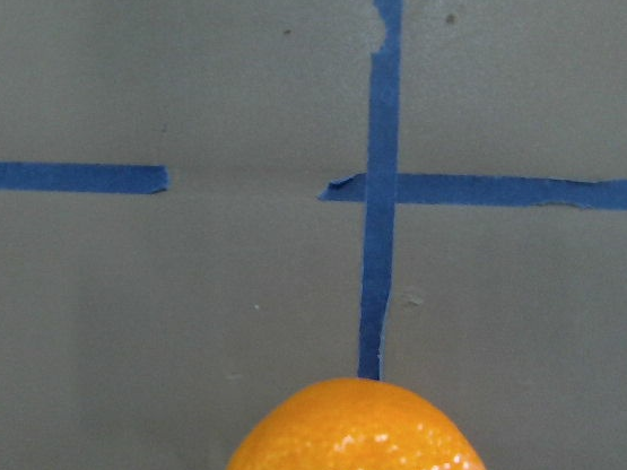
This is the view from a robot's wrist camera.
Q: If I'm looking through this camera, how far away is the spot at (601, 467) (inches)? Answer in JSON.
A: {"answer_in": 6.7}
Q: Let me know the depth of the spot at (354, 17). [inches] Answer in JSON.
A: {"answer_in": 7.1}
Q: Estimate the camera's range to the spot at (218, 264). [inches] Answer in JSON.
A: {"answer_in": 7.1}
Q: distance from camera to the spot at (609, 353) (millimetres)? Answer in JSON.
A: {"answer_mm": 172}
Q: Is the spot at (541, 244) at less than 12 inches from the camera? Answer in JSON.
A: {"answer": true}
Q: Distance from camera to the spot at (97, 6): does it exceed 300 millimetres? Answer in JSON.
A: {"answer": false}
